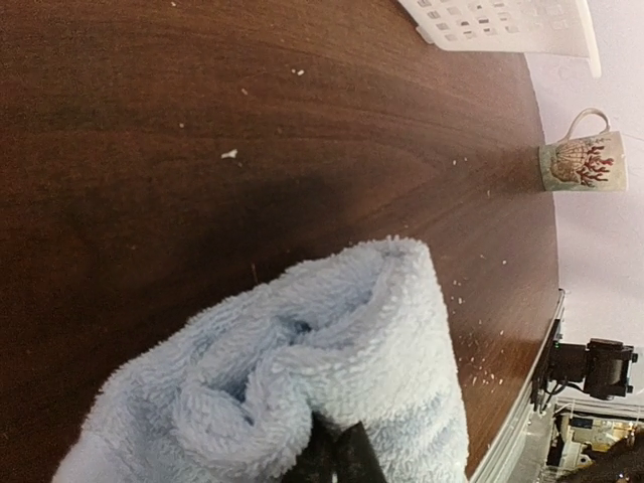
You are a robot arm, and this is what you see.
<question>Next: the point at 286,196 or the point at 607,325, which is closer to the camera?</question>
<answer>The point at 286,196</answer>
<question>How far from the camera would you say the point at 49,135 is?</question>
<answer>2.4 in</answer>
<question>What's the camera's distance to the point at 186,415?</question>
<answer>2.5 in</answer>
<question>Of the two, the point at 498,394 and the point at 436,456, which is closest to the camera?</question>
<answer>The point at 436,456</answer>
